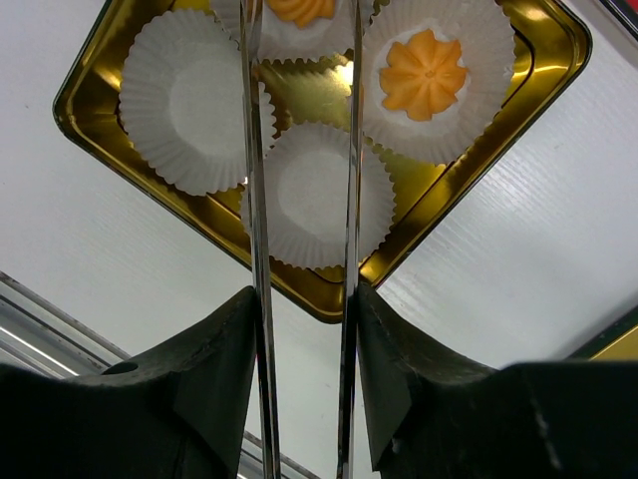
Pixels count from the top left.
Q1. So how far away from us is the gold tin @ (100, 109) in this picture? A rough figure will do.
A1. 0.19 m

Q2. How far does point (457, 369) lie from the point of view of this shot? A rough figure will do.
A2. 0.07 m

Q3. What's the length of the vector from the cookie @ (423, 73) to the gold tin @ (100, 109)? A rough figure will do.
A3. 0.16 m

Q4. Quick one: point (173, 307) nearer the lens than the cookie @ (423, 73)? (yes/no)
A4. No

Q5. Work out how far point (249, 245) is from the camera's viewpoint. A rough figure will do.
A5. 0.21 m

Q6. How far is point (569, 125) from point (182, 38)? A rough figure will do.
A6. 0.21 m

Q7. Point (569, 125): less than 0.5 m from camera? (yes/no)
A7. Yes

